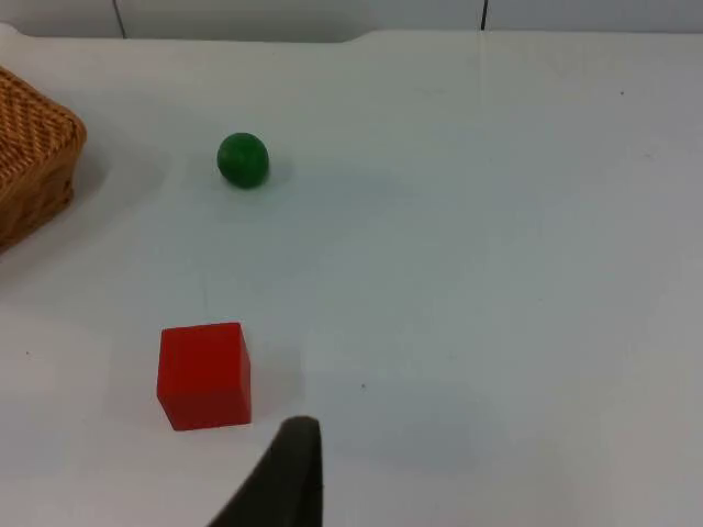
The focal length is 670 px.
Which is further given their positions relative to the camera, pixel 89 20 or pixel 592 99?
pixel 89 20

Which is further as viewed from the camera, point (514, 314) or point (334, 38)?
point (334, 38)

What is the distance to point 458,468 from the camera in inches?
16.19

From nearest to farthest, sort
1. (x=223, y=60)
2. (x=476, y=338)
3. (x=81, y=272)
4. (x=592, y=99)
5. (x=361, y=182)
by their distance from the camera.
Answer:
1. (x=476, y=338)
2. (x=81, y=272)
3. (x=361, y=182)
4. (x=592, y=99)
5. (x=223, y=60)

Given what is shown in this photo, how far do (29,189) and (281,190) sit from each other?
0.638 feet

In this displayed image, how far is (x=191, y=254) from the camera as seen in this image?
0.529m

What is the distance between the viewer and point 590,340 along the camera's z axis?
0.470 metres

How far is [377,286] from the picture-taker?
0.505m

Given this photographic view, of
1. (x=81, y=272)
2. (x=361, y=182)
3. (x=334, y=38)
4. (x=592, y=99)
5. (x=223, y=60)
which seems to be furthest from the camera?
(x=334, y=38)

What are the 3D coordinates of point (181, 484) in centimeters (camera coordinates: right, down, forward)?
(-10.2, 12.3, 40.8)

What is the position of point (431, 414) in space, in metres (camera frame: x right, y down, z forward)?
(0.052, 0.086, 0.435)

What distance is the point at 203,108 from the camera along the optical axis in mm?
652

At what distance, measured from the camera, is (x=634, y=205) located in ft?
1.820

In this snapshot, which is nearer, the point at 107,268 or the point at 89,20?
the point at 107,268

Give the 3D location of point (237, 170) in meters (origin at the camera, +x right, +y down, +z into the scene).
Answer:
(-0.093, -0.093, 0.555)

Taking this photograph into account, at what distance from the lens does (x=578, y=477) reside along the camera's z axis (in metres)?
0.406

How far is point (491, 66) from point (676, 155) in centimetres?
20.2

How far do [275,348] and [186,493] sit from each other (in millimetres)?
113

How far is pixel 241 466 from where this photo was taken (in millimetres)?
415

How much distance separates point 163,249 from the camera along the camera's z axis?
0.533 meters

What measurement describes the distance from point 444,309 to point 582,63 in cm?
35.7

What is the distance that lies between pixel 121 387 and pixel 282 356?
0.109 metres

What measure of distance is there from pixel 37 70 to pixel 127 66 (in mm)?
92
